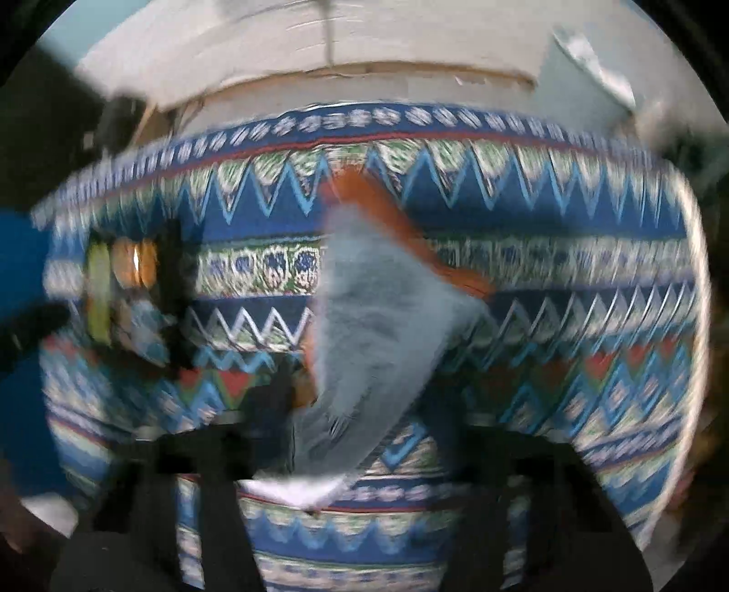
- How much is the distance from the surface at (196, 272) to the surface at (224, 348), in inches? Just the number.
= 1.9
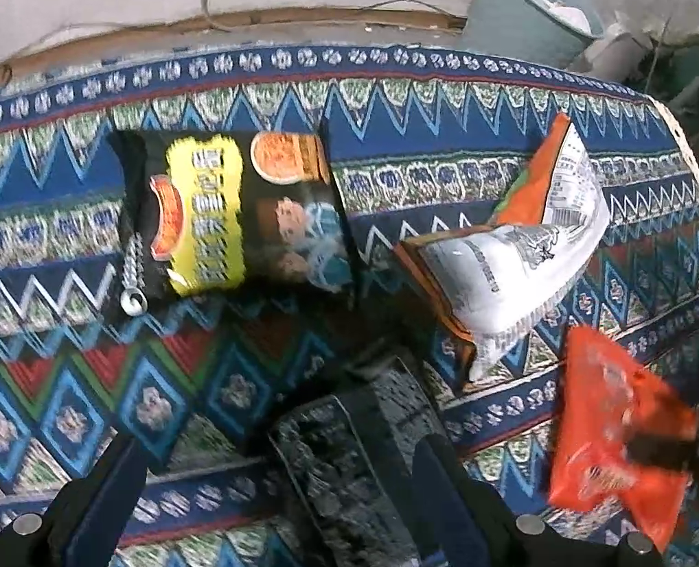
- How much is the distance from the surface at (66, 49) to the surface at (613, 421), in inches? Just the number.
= 37.2
